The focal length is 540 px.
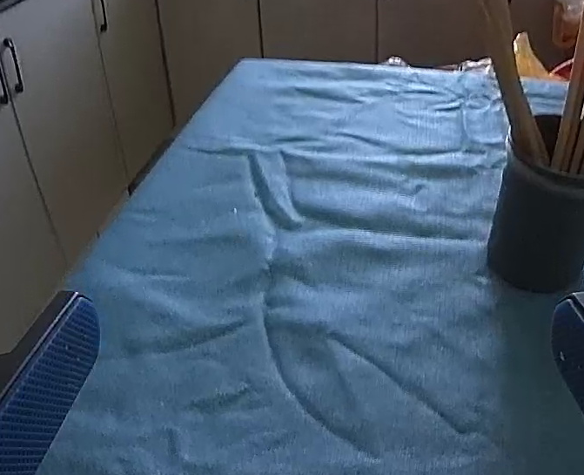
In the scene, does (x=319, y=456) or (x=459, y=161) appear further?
(x=459, y=161)

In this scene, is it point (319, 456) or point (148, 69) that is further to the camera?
point (148, 69)

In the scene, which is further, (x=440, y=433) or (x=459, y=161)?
(x=459, y=161)

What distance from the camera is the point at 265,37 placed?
1.61 m

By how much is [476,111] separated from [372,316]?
311 mm

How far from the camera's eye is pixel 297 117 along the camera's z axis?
554 mm

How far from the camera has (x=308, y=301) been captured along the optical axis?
35.8cm

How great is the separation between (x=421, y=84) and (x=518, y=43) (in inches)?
15.71

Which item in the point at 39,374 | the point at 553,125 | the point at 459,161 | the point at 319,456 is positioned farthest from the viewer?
the point at 459,161

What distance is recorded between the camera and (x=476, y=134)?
1.674 ft

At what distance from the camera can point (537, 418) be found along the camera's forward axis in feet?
0.90

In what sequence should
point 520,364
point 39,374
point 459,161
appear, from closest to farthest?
1. point 39,374
2. point 520,364
3. point 459,161

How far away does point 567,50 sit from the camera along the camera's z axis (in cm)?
120.6

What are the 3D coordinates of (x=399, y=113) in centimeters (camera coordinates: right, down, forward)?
(11.4, -13.0, 54.9)

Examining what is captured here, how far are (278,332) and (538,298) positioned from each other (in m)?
0.18

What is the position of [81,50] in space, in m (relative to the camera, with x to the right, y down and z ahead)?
(-0.560, -0.465, 1.263)

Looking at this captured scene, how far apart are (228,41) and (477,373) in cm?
155.2

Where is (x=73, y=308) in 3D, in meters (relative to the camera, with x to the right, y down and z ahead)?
(-0.046, 0.016, 0.107)

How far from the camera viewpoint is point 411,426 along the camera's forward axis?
28.1cm

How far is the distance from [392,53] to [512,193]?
4.434ft

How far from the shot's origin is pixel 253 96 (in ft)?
1.95

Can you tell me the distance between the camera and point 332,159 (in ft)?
1.60

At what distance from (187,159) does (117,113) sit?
112.6 cm
